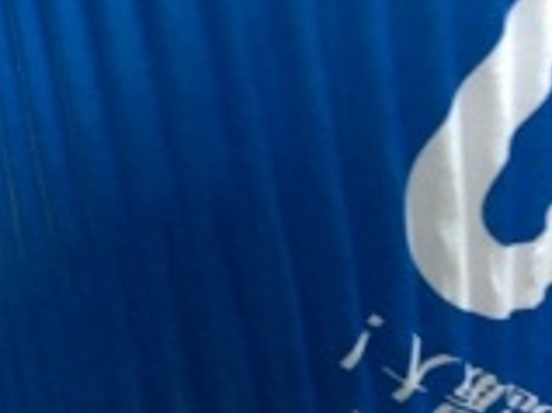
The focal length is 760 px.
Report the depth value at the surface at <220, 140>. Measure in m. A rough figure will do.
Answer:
Depth: 0.05 m.
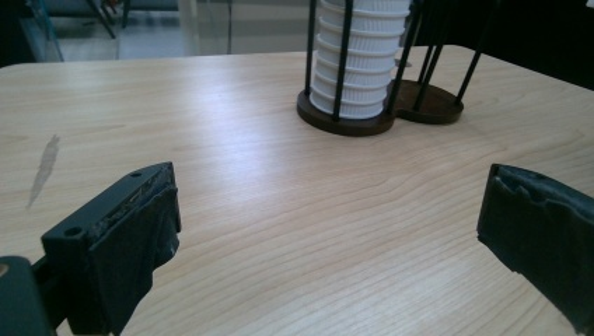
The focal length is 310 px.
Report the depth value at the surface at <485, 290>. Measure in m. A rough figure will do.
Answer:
Depth: 0.17 m.
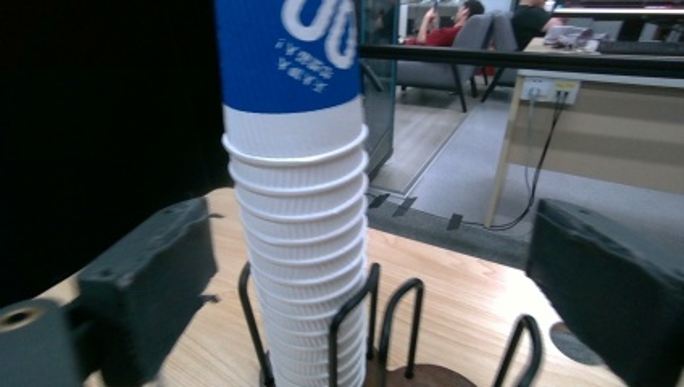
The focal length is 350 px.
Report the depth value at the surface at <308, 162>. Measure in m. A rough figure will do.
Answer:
Depth: 0.17 m.
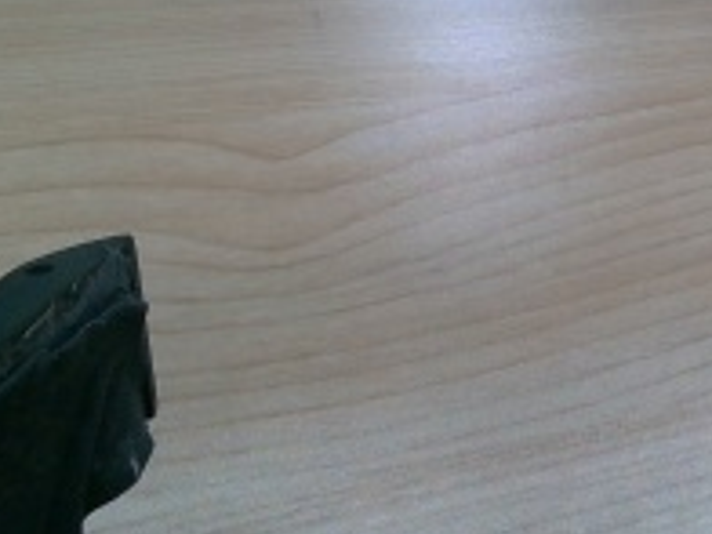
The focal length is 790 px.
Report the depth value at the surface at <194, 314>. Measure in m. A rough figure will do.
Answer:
Depth: 0.14 m.
